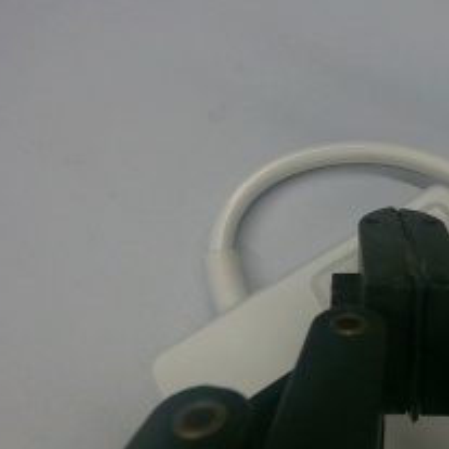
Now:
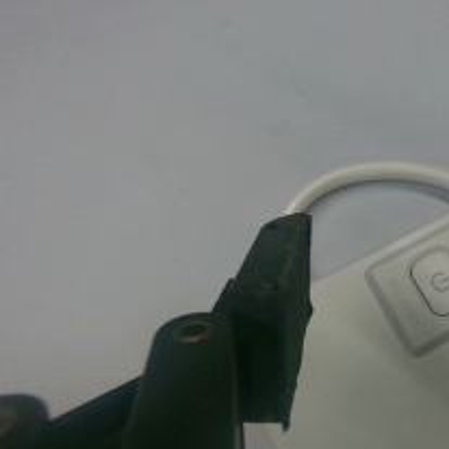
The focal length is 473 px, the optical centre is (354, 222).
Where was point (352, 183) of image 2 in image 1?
[302, 171]
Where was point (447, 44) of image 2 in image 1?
[409, 0]
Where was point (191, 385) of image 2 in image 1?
on the gripper
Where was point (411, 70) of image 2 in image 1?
[367, 33]
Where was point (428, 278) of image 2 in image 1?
hidden
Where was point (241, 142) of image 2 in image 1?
[175, 132]
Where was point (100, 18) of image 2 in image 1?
[11, 1]
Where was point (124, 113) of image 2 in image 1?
[40, 109]
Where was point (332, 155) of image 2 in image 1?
[280, 139]
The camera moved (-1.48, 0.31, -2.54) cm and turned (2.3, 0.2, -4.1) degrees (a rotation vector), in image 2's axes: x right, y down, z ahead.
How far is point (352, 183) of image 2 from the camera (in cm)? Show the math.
Match in image 1: (302, 171)
Lens distortion: small
Corrected for the turn = (302, 171) rotated by (-2.3, -0.2, 4.1) degrees = (304, 186)
Shift in x = 304 - 352 = -48 px
Pixels from centre = 304 - 354 = -50 px
Depth = (focal length * move right - pixels from centre * move ahead) / shift = (473 * (-1.48) - (-50) * (-2.54)) / (-48) = (-700.04 - 127) / (-48) = -827.04 / (-48) = 17.2 cm
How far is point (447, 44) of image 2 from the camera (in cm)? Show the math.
Match in image 1: (409, 0)
Lens distortion: small
Corrected for the turn = (409, 0) rotated by (-2.3, -0.2, 4.1) degrees = (421, 27)
Shift in x = 421 - 447 = -26 px
Pixels from centre = 421 - 354 = 67 px
Depth = (focal length * move right - pixels from centre * move ahead) / shift = (473 * (-1.48) - 67 * (-2.54)) / (-26) = (-700.04 - (-170.18)) / (-26) = -529.86 / (-26) = 20.4 cm
